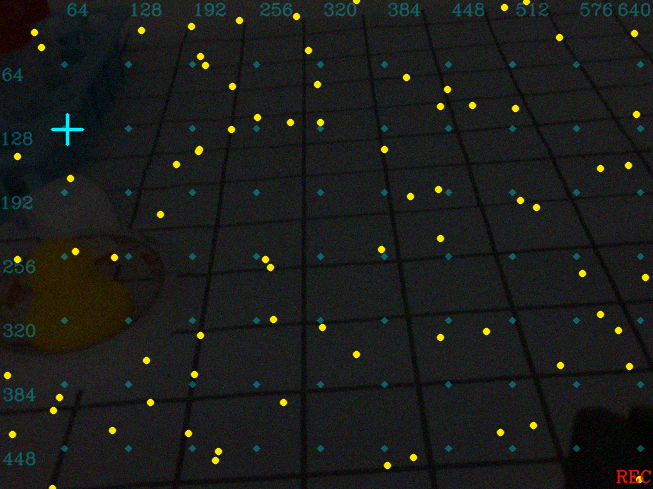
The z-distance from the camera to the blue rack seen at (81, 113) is 15.5 inches.
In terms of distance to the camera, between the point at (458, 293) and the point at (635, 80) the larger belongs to the point at (635, 80).
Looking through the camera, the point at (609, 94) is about 17.1 inches away.
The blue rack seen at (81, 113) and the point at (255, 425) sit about 8.5 inches from each other.
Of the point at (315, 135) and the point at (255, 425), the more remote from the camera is the point at (315, 135).
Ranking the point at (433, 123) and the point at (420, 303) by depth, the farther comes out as the point at (433, 123).
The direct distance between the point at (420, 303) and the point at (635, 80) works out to 9.4 inches.
